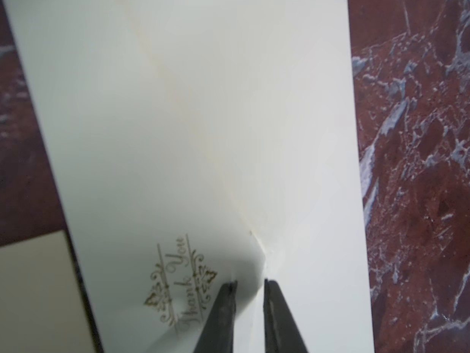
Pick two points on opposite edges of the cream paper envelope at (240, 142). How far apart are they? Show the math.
Real size ≈ 11.3 cm
Edge pixels: (48, 157), (356, 134)
Size in the image = √((356 - 48)² + (157 - 134)²) = 309 px
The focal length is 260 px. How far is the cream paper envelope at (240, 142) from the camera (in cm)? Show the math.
Depth = focal length × real size / size in the image = 260 × 11.3 / 309 = 9.5 cm
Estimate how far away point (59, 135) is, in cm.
7.3
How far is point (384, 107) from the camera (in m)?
0.120
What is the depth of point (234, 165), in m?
0.094
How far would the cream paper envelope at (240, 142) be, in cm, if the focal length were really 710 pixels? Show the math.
Depth = focal length × real size / size in the image = 710 × 11.3 / 309 = 26.0 cm
